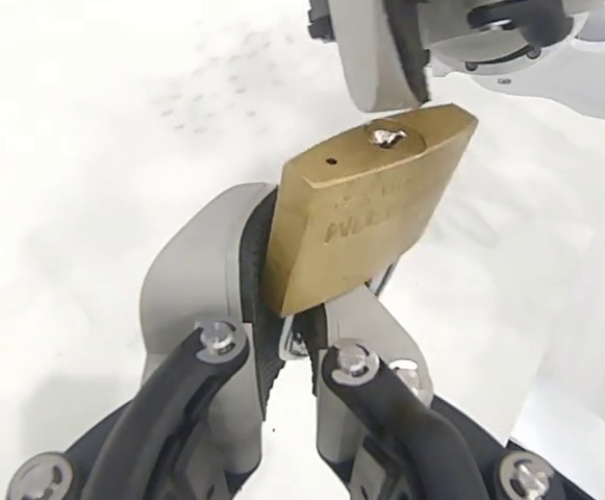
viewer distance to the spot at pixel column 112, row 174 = 277 millimeters
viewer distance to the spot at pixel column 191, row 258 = 101 millimeters
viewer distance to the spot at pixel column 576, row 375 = 1244 millimeters
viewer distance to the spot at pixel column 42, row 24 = 285 millimeters
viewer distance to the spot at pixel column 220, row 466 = 96 millimeters
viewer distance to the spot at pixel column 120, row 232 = 272 millimeters
